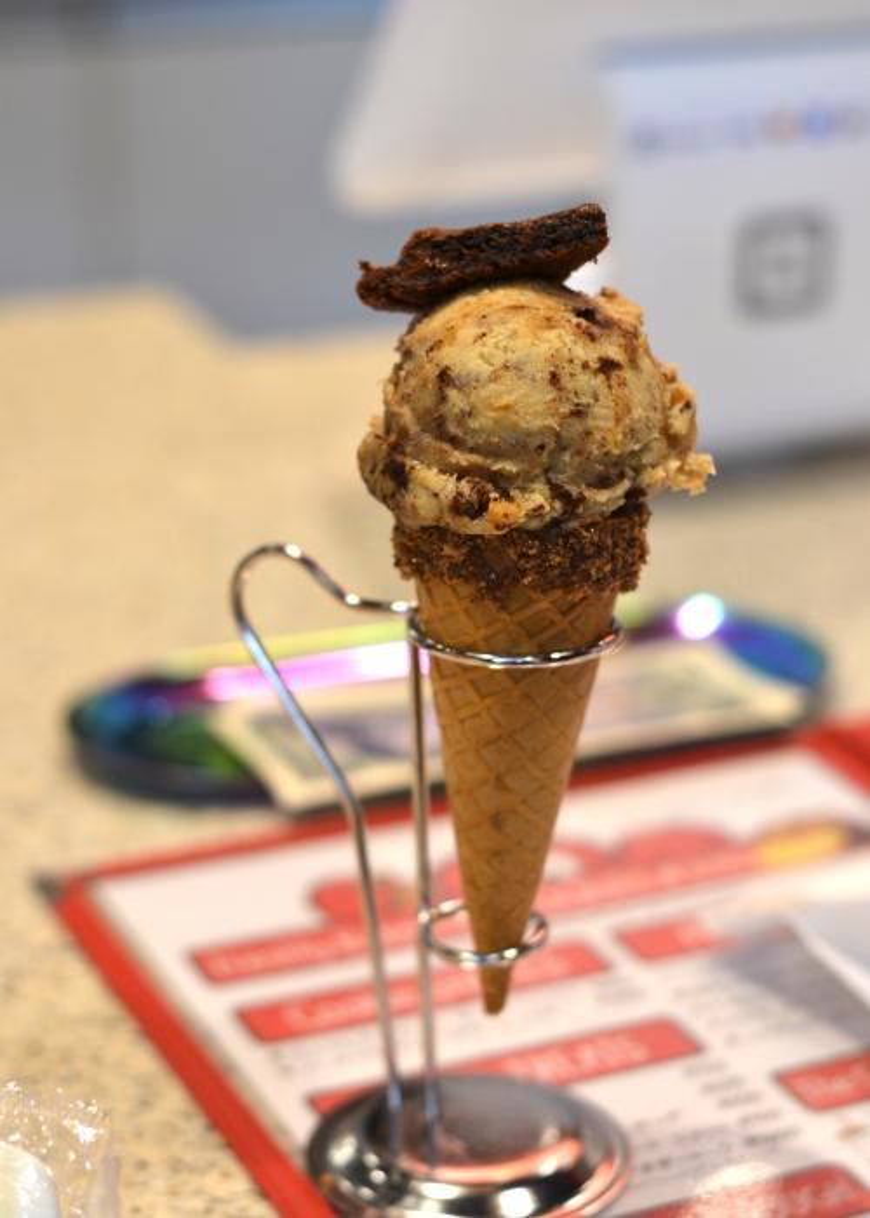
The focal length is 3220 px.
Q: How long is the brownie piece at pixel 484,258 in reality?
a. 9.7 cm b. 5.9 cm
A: b
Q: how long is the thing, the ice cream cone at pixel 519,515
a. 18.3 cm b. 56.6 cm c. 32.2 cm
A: a
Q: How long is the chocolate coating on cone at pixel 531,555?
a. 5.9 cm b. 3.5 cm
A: a
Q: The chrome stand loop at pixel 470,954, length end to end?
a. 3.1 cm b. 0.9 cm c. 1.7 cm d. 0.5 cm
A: a
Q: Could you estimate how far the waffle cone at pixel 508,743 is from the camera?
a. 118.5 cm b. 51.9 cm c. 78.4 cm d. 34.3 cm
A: c
